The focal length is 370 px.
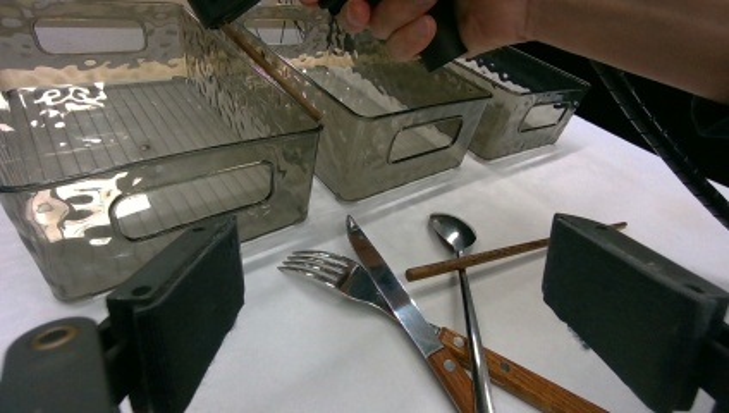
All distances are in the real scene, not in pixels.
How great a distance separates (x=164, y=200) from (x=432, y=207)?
20.0cm

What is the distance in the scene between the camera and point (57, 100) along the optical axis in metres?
0.325

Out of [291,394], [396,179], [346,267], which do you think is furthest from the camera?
[396,179]

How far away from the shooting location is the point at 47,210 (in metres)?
0.155

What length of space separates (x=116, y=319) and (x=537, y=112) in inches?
16.01

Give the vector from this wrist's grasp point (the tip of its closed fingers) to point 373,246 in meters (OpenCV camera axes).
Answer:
(-0.003, 0.019, 0.130)

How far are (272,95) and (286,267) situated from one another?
12.0 centimetres

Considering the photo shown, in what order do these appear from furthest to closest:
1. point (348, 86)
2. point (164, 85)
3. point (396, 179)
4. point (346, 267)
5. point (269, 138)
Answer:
point (348, 86) → point (164, 85) → point (396, 179) → point (346, 267) → point (269, 138)

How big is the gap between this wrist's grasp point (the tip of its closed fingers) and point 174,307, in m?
0.066

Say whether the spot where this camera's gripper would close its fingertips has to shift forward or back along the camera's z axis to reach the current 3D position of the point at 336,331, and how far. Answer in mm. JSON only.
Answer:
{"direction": "forward", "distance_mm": 94}

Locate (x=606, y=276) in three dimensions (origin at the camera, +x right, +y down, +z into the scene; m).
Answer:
(0.048, 0.014, 0.074)

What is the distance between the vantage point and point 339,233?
0.881ft

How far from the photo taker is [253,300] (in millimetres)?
213

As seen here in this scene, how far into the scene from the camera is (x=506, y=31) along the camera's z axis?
0.186 metres

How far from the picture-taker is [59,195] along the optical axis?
154 mm

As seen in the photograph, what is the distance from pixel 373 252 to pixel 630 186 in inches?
13.64

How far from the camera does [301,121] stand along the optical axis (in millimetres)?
240

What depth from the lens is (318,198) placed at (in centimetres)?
29.5

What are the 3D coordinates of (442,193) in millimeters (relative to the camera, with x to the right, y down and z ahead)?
(70, -12, 334)

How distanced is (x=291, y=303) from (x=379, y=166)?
0.123 m

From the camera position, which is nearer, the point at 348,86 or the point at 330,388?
the point at 330,388

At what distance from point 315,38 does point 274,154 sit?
13.02 inches

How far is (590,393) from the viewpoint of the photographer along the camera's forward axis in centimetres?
20.9

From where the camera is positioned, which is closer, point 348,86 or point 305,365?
point 305,365

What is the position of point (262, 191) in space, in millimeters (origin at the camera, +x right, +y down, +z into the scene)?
(-66, -10, 242)

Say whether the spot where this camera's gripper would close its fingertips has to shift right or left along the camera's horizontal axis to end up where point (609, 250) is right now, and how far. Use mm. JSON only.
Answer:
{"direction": "right", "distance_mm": 39}
